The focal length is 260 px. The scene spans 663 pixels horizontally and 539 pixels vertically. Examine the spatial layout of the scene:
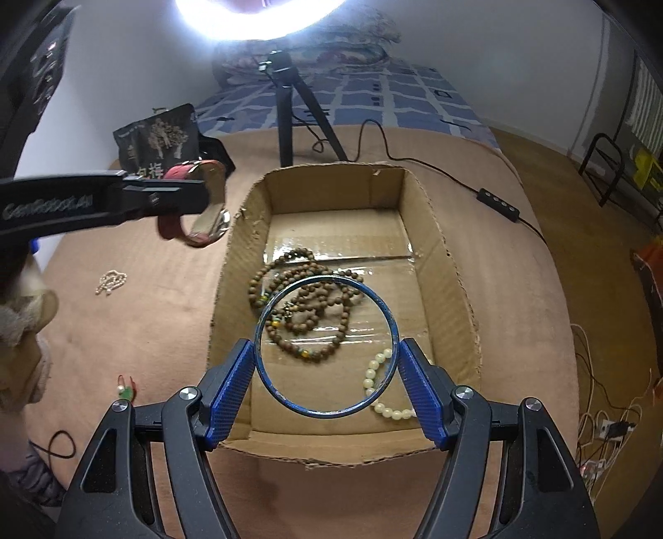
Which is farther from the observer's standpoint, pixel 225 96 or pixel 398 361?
pixel 225 96

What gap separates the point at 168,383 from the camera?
0.663ft

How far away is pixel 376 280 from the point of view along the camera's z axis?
0.801 ft

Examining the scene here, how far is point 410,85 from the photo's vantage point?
69.3 centimetres

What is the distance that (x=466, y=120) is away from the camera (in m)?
0.505

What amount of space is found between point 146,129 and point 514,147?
64.81 inches

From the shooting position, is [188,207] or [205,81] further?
[205,81]

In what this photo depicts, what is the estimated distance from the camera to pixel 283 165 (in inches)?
12.11

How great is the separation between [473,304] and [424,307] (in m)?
0.057

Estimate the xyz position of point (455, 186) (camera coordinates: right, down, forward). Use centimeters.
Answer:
(19.2, -13.2, 32.7)

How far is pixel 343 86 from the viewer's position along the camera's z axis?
0.674m

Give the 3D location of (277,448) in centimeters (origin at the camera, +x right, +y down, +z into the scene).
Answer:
(-3.1, 10.9, 13.1)

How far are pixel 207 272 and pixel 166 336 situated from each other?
8.9 centimetres

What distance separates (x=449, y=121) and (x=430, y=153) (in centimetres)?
23.5

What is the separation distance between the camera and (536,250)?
25.8 centimetres

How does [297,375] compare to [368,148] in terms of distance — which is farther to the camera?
[368,148]

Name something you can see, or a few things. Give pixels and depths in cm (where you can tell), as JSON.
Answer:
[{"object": "box", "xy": [451, 265], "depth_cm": 18.1}, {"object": "blue ring", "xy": [389, 319]}]

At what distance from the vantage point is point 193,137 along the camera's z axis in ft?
0.934
